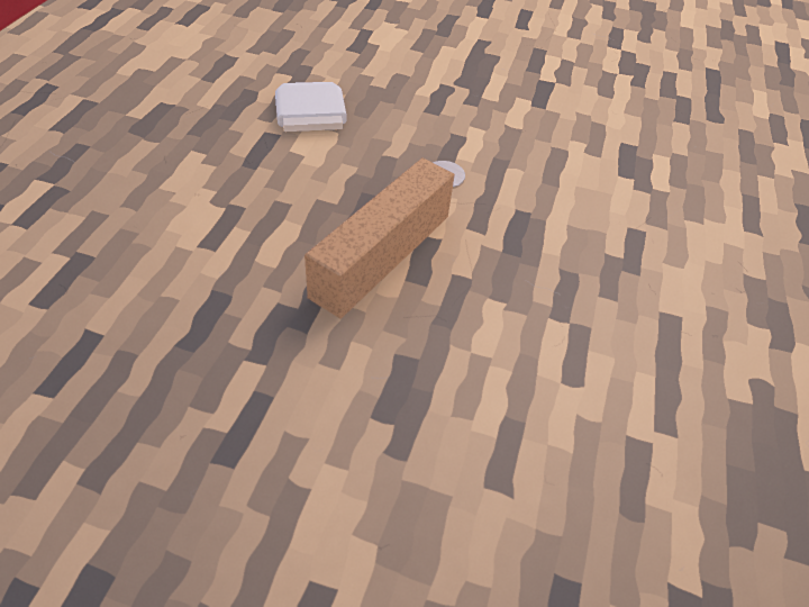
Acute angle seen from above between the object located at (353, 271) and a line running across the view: 54 degrees
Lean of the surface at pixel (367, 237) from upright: 90 degrees
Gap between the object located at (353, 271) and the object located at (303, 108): 7.1 cm
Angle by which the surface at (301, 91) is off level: 1 degree
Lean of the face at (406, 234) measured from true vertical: 0 degrees
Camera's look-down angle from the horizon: 50 degrees
